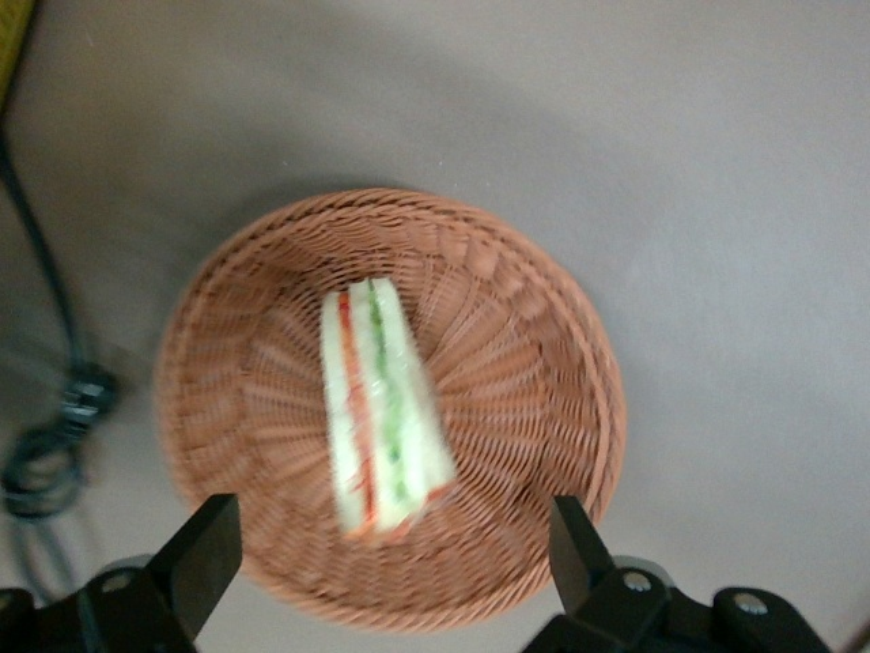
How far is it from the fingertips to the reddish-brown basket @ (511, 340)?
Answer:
0.20 meters
